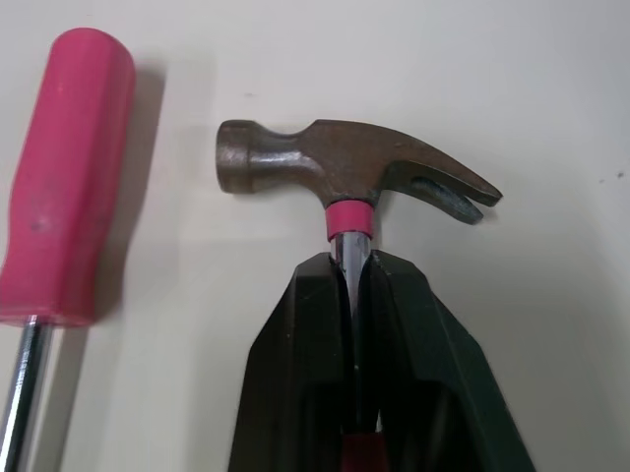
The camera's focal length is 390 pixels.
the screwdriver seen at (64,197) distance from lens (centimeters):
9.6
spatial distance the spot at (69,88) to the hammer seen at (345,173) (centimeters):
7.7
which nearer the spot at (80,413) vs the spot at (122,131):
spot at (80,413)
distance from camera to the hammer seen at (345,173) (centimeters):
10.1
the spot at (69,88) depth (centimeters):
10.3
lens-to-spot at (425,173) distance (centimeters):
10.6
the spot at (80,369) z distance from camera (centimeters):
9.2
